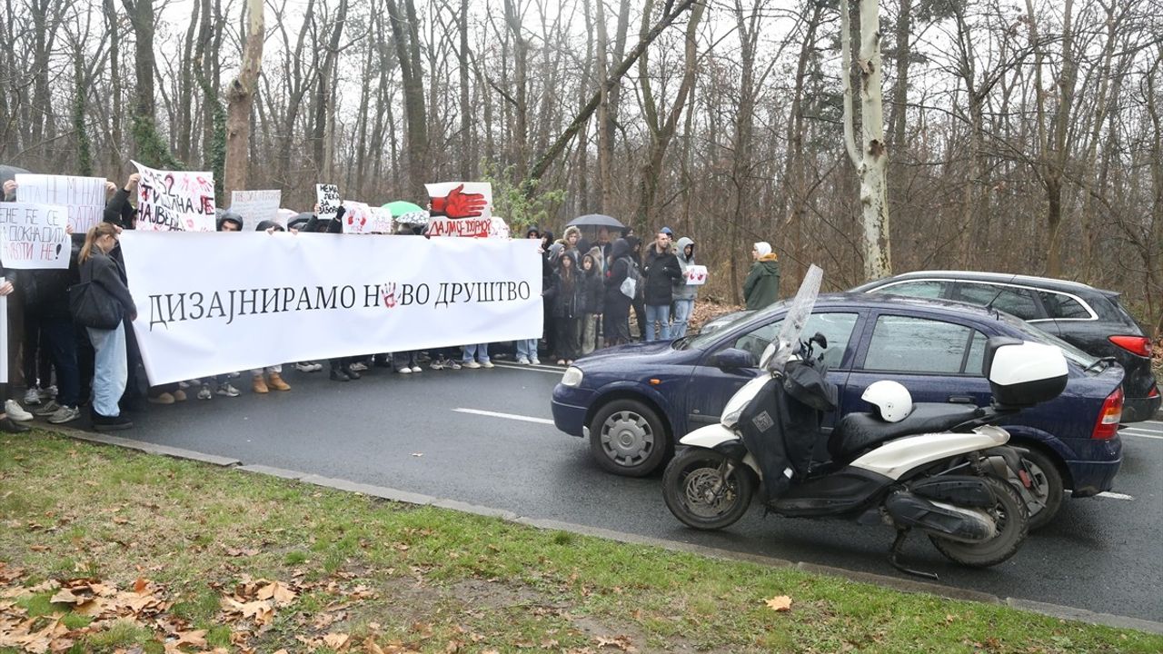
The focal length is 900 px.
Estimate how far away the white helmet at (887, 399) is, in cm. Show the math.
Edge pixels: (872, 383), (907, 417)
Physical size ≈ 30.7 cm
Size in the image = √((907 - 872)² + (417 - 383)²) = 49 px
Distance = focal length × physical size / size in the image = 900 × 30.7 / 49 = 563.9 cm
